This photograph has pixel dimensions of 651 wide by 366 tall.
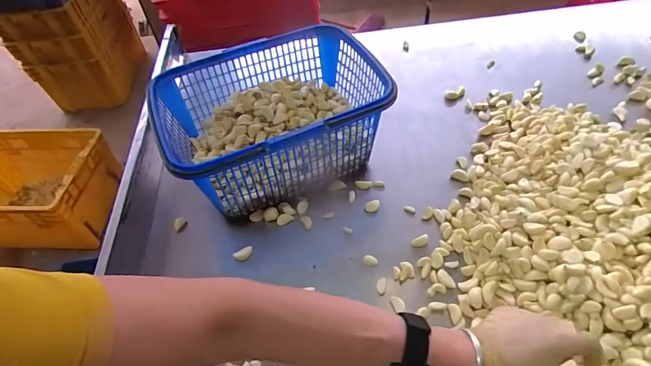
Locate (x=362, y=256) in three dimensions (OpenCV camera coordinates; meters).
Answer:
(0.054, 0.107, 0.563)

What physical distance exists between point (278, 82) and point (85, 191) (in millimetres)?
1180

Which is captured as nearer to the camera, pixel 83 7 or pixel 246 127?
pixel 246 127

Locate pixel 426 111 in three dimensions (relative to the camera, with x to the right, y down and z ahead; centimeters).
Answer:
(19.7, -14.0, 75.7)

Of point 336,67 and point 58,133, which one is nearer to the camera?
point 336,67

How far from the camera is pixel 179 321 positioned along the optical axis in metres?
0.281

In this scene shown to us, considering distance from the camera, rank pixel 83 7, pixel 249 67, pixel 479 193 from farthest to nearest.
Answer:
1. pixel 83 7
2. pixel 249 67
3. pixel 479 193

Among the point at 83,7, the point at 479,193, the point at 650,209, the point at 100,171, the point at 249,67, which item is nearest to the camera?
the point at 650,209

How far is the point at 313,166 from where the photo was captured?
1.975 ft

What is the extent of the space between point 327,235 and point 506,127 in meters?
0.381

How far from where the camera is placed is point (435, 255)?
0.547 metres

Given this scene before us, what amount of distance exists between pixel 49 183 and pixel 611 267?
2156 millimetres

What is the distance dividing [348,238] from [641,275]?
0.351 meters

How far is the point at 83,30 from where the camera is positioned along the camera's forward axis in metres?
2.069

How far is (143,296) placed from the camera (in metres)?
0.275

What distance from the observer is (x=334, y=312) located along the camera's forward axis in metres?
0.338

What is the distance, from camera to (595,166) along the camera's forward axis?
537 mm

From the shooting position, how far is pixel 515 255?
1.645 feet

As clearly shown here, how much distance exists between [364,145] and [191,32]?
4.549ft

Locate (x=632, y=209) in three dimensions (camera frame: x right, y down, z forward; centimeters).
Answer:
(37.4, 3.2, 47.0)

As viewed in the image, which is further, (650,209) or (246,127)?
(246,127)

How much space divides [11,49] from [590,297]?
2613 millimetres

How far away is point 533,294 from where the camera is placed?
1.555ft
